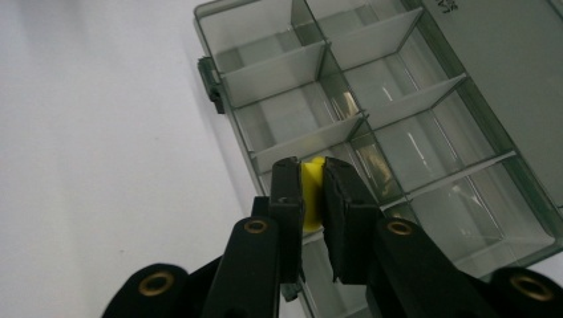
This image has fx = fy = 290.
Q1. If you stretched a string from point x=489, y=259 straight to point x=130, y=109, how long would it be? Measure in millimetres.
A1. Roughly 246 millimetres

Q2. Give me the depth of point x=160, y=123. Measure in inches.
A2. Roughly 7.7 inches

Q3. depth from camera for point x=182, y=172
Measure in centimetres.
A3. Roughly 18.6 centimetres

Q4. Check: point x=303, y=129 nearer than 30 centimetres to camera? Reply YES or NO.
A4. YES

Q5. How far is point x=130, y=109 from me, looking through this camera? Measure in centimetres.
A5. Roughly 19.7 centimetres

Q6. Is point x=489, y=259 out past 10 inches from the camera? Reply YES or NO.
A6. NO

